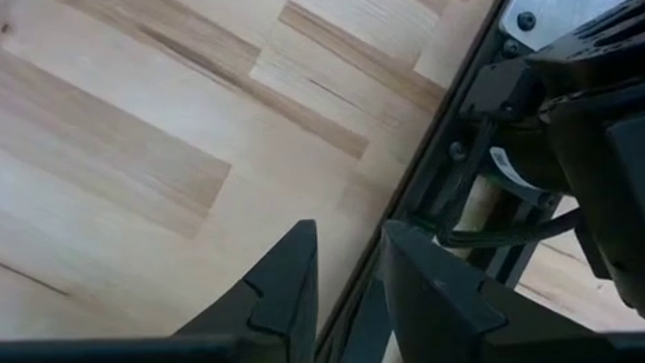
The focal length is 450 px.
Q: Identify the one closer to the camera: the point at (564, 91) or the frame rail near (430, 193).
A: The point at (564, 91).
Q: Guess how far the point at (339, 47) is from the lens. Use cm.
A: Approximately 23.1 cm.
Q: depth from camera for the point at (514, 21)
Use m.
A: Approximately 0.216 m.
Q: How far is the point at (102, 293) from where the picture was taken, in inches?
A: Approximately 9.0 in.
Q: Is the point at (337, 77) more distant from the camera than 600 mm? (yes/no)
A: No.
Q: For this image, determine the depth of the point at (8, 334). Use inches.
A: Approximately 8.8 in.
